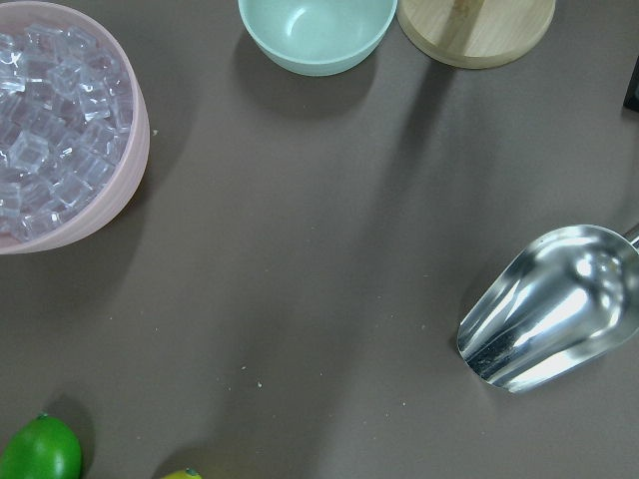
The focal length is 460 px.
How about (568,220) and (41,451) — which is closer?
(41,451)

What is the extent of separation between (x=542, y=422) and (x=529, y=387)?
0.116 feet

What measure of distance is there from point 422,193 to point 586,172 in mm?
142

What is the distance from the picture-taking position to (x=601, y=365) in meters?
0.367

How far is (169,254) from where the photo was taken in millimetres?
404

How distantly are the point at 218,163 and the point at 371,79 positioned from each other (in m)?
0.161

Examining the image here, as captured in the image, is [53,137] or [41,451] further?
[53,137]

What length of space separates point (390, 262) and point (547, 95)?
210 mm

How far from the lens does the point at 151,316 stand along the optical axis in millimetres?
394

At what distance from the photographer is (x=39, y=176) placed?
0.366 metres

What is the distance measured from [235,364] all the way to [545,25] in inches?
16.06

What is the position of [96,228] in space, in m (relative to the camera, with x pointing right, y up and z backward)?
(-0.179, 0.008, -0.368)

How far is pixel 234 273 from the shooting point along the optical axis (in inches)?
15.64

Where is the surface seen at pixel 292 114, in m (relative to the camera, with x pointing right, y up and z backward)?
(-0.026, 0.114, -0.424)

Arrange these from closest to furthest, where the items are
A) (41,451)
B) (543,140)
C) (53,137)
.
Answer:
(41,451) → (53,137) → (543,140)

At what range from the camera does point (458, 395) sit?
1.209 ft

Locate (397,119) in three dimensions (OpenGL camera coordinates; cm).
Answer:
(7.0, 10.8, -41.8)

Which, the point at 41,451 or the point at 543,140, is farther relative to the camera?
the point at 543,140

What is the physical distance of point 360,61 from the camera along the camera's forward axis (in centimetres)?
40.5

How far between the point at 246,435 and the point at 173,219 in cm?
19.4

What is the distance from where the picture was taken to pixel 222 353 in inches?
15.13

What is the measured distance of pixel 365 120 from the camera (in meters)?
0.419

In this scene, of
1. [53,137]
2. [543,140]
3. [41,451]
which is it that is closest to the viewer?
[41,451]
